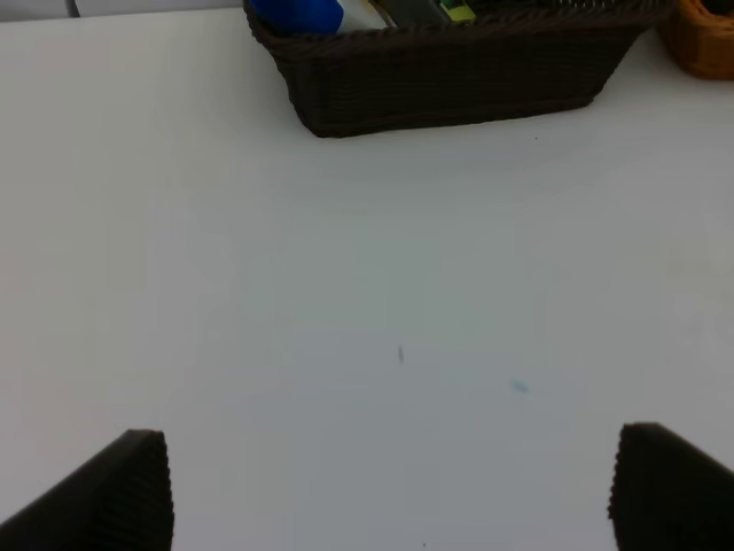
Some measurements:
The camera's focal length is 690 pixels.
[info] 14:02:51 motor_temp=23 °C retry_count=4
(1) the spot at (125,118) vs the spot at (76,527), which is further away
Solution: The spot at (125,118)
(2) What's the z-distance of the spot at (10,348) from the camera? Round it.
Solution: Around 42 cm
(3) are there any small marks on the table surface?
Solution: yes, there are a few small marks on it.
(4) please estimate depth for the spot at (634,93)
Round it.
Solution: Around 58 cm
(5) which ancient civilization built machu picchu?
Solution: the inca
(6) camera to the dark basket at (459,86) distance pls
Round it.
Solution: Around 51 cm
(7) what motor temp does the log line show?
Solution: 23 °c
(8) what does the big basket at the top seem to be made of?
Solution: it looks like it's made of woven wicker or something similar.
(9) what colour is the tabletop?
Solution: white
